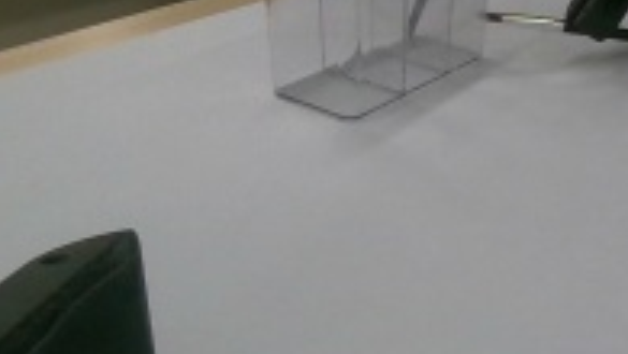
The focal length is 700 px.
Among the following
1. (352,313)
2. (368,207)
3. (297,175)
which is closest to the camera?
(352,313)

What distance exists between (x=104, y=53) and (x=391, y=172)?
0.740 ft

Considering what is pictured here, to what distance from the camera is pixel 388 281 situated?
0.244m

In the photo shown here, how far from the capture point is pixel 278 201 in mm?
295

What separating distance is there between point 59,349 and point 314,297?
0.547ft

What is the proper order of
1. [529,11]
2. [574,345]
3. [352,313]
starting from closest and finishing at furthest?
[574,345], [352,313], [529,11]

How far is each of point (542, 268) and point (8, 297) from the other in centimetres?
20.3

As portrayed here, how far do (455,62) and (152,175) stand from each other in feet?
0.613

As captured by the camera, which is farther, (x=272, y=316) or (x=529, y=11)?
(x=529, y=11)

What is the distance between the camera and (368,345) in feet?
0.711

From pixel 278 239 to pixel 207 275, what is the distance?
31 millimetres

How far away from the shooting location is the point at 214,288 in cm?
24.8

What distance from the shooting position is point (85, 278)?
8.4 centimetres

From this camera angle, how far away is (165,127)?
35.8 centimetres

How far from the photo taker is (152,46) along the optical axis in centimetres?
45.8

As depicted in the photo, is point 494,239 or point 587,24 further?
point 587,24

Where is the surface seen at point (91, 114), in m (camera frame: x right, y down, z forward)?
(-0.110, -0.031, 0.375)

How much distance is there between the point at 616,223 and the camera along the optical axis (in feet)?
0.877

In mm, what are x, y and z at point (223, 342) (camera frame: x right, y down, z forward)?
(-27, 52, 223)

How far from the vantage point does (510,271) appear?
0.244 metres

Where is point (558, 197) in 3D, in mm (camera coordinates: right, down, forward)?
(104, 9, 285)

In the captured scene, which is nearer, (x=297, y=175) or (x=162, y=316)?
(x=162, y=316)

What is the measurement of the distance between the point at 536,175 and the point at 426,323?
0.370 ft
